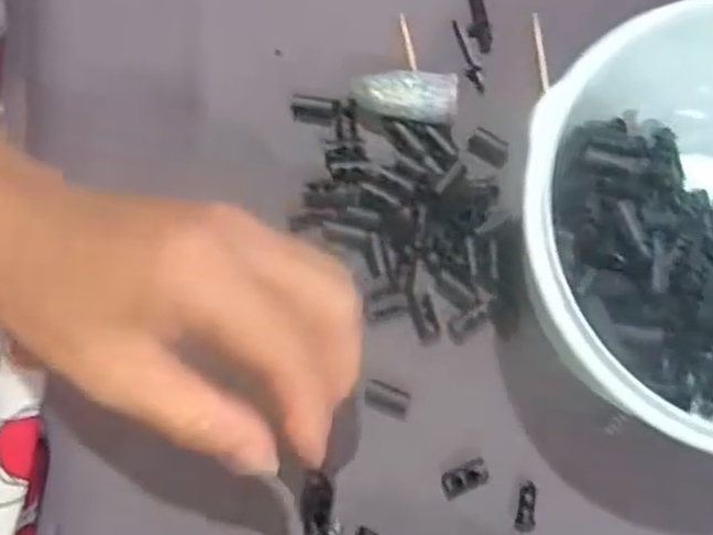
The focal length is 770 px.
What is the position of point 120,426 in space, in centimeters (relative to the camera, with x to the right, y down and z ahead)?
(-9.4, 6.4, 31.5)

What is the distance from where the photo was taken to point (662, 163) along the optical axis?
31.0cm

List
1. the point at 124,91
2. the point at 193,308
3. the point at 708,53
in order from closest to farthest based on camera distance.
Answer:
1. the point at 193,308
2. the point at 708,53
3. the point at 124,91

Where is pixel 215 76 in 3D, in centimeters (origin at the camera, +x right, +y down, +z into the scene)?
(-6.4, -8.8, 36.3)

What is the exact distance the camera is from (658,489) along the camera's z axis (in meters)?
0.30

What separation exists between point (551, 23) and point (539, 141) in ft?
0.54

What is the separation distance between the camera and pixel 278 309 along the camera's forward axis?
0.24m

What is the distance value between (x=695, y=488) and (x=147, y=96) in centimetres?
29.3

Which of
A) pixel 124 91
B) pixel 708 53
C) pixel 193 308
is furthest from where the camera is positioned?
pixel 124 91

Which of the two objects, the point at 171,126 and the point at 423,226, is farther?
the point at 171,126

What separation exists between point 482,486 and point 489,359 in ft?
0.17

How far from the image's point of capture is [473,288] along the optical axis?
0.32 meters

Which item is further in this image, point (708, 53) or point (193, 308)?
point (708, 53)

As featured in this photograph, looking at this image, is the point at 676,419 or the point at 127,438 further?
the point at 127,438

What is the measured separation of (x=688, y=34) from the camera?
0.28m

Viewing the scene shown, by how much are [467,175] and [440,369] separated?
8.5 centimetres

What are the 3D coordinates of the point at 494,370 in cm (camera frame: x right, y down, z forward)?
(5.8, 4.3, 31.4)

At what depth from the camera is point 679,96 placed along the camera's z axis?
0.32 m

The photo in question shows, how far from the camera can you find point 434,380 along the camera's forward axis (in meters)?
0.32

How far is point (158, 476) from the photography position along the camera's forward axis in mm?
314

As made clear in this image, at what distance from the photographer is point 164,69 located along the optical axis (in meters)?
0.36

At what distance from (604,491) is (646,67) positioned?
0.17 meters

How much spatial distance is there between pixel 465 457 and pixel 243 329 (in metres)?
0.12
